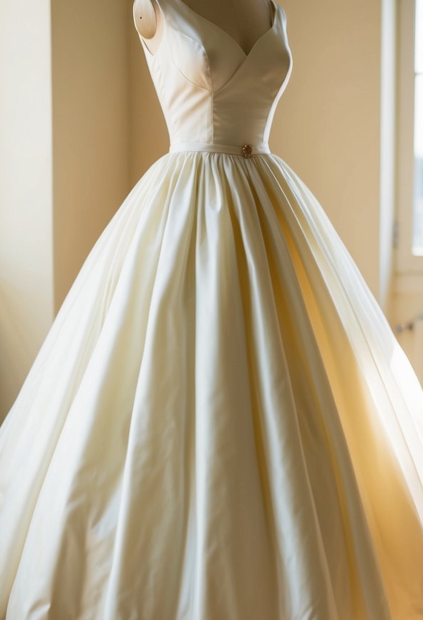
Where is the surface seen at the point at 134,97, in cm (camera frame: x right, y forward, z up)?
(-30, 304, 83)

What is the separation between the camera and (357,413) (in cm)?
177

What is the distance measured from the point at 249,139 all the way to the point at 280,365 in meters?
0.61

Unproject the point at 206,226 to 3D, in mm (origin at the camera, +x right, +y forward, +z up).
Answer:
(-11, 1724, 185)

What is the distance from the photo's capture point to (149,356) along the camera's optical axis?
1.59m

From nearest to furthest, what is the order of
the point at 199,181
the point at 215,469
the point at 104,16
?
the point at 215,469, the point at 199,181, the point at 104,16

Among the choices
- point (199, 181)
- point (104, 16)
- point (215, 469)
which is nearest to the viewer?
point (215, 469)

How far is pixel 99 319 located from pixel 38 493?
400mm

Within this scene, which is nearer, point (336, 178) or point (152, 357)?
point (152, 357)

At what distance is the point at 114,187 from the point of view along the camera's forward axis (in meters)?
2.92

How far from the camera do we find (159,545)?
153 centimetres

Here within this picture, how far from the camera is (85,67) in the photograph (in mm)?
2655

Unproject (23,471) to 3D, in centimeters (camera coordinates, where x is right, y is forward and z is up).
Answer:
(-42, 176, -36)

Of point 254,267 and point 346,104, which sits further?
point 346,104

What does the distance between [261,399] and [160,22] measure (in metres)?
0.93

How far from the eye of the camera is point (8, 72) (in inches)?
97.5

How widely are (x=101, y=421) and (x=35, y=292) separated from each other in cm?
102

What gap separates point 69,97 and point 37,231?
1.50 ft

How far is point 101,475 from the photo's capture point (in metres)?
1.59

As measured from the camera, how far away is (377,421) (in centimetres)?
176

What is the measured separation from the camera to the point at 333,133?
2880mm

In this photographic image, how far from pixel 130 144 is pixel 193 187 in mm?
1370

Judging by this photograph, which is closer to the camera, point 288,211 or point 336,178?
point 288,211
